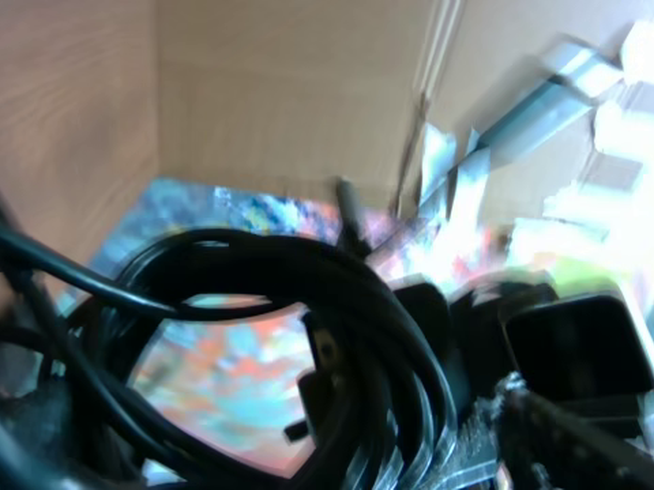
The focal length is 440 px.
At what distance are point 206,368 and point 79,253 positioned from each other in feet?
2.193

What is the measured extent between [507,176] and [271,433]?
933 millimetres

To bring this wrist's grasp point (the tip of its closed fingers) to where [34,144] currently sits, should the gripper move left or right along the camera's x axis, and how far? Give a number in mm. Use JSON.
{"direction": "left", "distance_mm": 273}

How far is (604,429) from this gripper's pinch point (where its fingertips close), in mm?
130

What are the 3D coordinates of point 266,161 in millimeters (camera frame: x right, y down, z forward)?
(-109, -149, 784)

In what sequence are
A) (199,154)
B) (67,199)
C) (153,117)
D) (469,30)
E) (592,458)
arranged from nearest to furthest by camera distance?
(592,458), (67,199), (469,30), (153,117), (199,154)

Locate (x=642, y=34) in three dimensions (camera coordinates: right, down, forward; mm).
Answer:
(457, -307, 673)

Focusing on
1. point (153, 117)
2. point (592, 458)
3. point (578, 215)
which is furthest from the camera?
point (578, 215)

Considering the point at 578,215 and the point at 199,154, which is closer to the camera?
the point at 199,154

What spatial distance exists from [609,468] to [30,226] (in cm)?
48.7

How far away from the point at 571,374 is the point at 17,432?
174mm

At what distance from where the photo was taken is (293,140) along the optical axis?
2.505ft

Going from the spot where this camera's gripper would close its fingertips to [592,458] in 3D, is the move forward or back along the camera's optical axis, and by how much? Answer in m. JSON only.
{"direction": "back", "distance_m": 0.024}

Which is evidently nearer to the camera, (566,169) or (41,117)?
(41,117)

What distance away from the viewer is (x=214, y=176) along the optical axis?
0.802m

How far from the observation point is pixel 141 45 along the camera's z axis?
0.623 meters

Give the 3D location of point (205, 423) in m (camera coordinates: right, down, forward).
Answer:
(-0.352, 0.516, 1.249)

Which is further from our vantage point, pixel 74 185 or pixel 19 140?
pixel 74 185

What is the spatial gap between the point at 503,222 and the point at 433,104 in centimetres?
27.8

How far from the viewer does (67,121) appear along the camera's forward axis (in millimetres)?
456

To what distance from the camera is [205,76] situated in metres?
0.701

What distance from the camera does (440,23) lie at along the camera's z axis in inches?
26.08

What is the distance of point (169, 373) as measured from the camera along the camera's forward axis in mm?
1136

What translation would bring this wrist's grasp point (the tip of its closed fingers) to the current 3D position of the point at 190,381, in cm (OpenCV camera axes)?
(-35.7, 33.0, 105.7)

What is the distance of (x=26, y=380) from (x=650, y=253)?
1.043 meters

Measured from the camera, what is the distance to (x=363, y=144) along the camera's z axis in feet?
2.522

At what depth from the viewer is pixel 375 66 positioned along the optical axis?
0.695 meters
